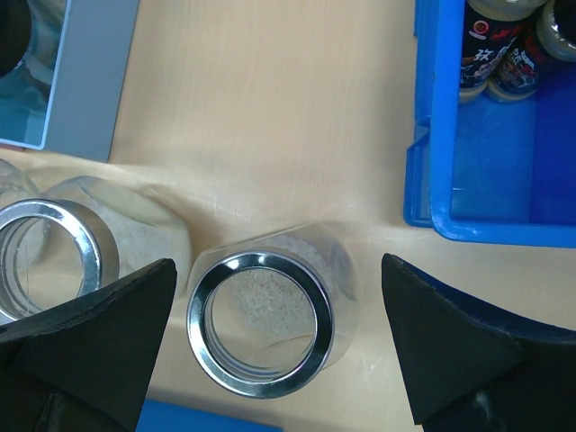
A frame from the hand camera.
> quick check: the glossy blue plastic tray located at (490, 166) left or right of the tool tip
Right.
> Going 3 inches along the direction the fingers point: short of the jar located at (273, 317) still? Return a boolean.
False
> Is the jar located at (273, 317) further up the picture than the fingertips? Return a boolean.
False.
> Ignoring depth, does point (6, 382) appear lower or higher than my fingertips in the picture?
Point (6, 382) is lower in the picture.
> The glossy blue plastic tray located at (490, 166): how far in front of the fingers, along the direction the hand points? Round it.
4 inches or so.
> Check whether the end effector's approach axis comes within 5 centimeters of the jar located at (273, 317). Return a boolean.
False
